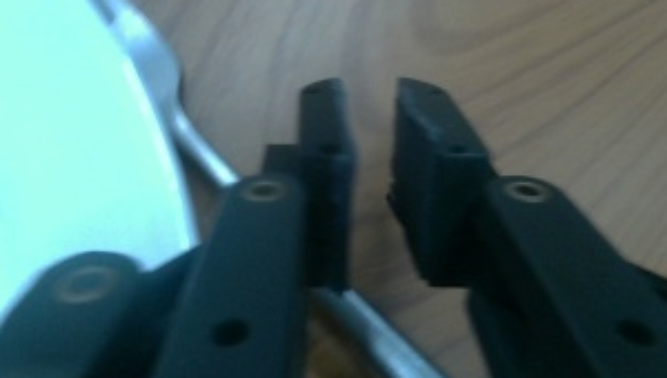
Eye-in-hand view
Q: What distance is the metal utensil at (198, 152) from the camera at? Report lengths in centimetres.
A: Roughly 11 centimetres from the viewpoint.
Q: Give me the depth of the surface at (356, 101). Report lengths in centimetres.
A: About 12 centimetres from the camera.
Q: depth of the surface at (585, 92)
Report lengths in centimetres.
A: It's about 13 centimetres away.
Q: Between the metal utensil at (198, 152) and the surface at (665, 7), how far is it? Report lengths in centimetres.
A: Around 14 centimetres, point to point.
